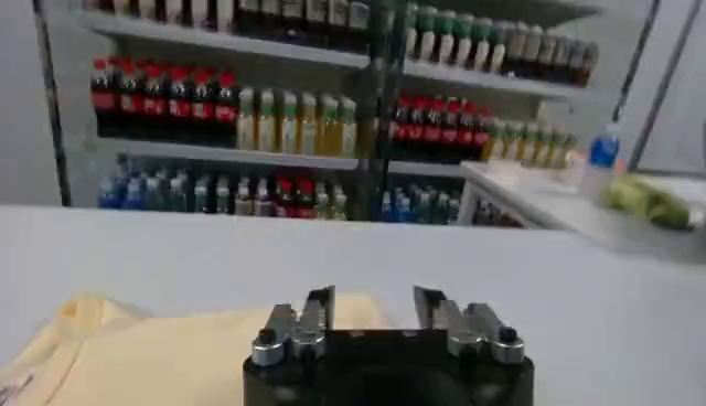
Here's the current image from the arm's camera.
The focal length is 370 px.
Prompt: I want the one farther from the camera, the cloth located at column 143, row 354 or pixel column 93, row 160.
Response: My answer is pixel column 93, row 160.

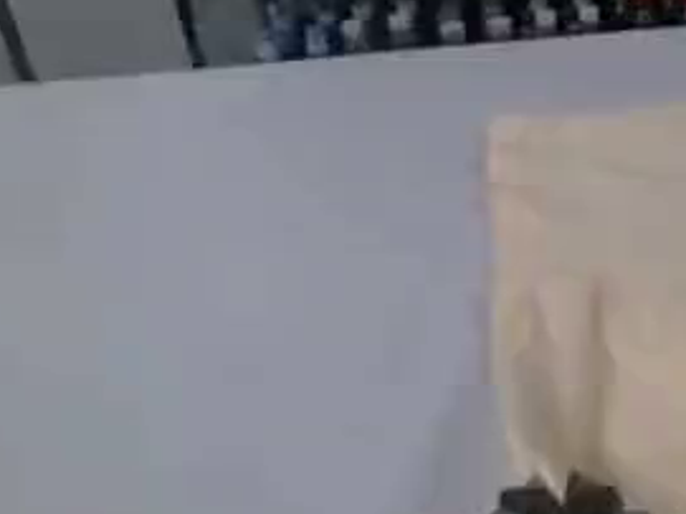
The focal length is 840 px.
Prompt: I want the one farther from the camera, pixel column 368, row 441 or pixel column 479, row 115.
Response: My answer is pixel column 479, row 115.

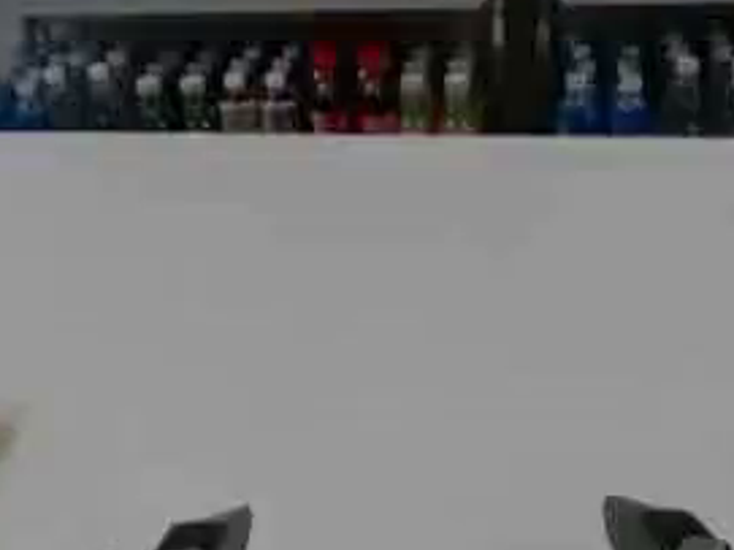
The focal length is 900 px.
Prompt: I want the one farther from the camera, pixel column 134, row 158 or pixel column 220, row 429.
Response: My answer is pixel column 134, row 158.

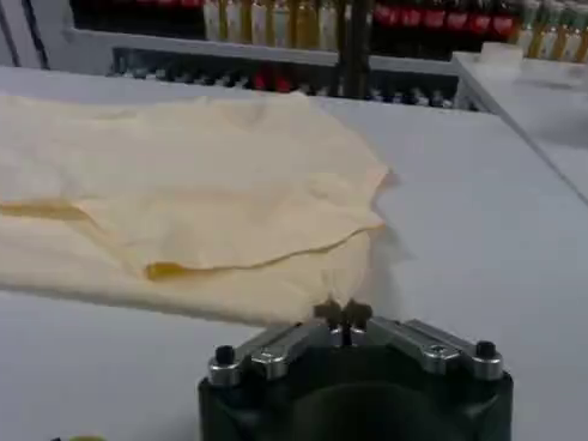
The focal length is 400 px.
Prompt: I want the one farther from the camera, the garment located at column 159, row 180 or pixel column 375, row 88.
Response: My answer is pixel column 375, row 88.

